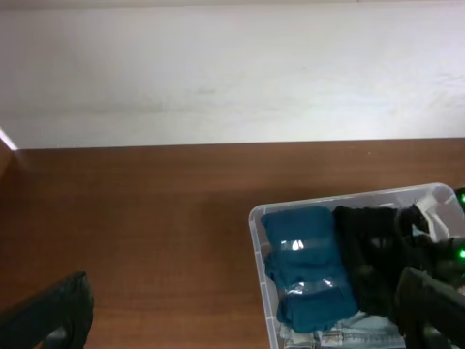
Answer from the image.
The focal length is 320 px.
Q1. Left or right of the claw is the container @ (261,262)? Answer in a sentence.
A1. The container @ (261,262) lies to the gripper's right.

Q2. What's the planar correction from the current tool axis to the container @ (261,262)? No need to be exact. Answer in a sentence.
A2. To center the container @ (261,262) on the tool axis, the gripper moves 2 cm right and 28 cm down.

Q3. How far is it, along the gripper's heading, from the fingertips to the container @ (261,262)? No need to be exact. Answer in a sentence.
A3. Only counting the approach direction, the container @ (261,262) is forward of the fingertip plane by 32 cm.

